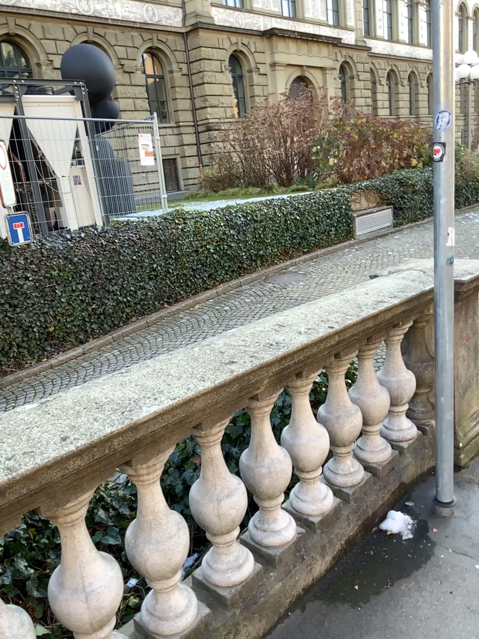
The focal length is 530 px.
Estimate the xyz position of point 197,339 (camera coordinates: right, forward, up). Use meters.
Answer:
(-0.14, 1.81, -0.09)

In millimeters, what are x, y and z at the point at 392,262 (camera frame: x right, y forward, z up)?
(885, 3043, 291)

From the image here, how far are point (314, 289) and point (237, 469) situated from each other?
0.88 metres

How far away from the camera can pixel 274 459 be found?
75.7 inches

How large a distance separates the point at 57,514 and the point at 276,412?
1441 mm

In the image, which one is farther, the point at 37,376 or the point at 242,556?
the point at 242,556

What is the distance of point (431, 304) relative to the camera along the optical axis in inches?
91.1

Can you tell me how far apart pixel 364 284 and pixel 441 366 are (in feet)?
1.67

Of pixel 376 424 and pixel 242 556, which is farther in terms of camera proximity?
pixel 376 424

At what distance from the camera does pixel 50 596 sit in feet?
4.55

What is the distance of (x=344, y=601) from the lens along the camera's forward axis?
2.02m

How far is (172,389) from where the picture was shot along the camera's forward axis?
1420mm

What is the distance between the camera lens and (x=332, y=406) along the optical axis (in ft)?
7.38

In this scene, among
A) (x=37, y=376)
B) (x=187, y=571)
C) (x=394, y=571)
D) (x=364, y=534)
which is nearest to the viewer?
(x=37, y=376)

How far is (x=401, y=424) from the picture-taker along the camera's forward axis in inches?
103

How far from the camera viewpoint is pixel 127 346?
182 centimetres

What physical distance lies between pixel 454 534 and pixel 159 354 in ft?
5.26

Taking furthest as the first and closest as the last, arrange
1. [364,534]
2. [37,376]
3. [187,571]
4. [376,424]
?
[376,424] > [364,534] > [187,571] > [37,376]

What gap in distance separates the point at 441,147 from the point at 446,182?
0.13 metres

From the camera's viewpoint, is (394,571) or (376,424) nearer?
(394,571)

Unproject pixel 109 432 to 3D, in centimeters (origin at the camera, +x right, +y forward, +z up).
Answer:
(-30, 124, -28)

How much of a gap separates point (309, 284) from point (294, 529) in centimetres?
113

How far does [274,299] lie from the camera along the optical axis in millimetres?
2307
